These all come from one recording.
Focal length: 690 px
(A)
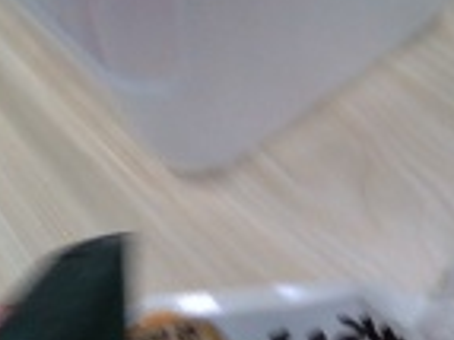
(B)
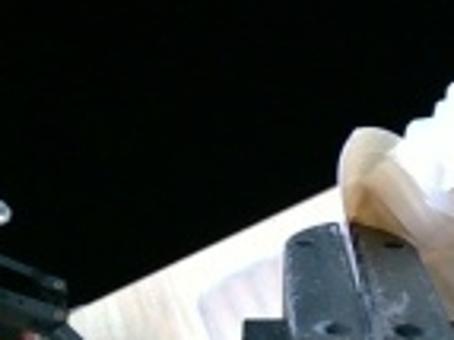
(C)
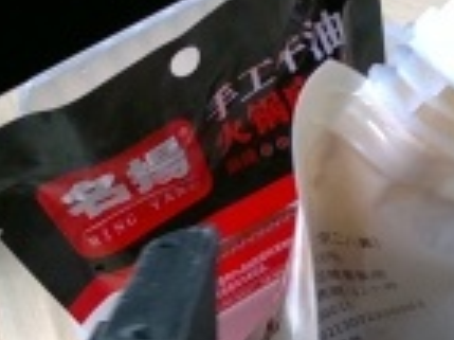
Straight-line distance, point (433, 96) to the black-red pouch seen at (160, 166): 9.6 centimetres.
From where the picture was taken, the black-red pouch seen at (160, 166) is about 17.9 centimetres away.
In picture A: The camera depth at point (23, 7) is 31.3 centimetres.
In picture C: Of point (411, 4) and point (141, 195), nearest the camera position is point (141, 195).
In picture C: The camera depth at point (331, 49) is 18.7 centimetres.
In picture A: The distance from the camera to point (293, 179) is 23.0 centimetres.
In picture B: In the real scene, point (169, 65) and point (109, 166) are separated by 19.2 centimetres, point to point.
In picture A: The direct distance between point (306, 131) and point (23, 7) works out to 14.7 centimetres.
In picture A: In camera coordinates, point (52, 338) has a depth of 6.9 centimetres.
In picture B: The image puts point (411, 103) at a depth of 122.7 centimetres.
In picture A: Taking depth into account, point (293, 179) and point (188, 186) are 3.6 centimetres apart.
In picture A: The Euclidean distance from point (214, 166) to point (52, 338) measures 16.6 centimetres.
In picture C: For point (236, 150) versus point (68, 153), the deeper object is point (236, 150).
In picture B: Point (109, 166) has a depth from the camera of 115.0 centimetres.
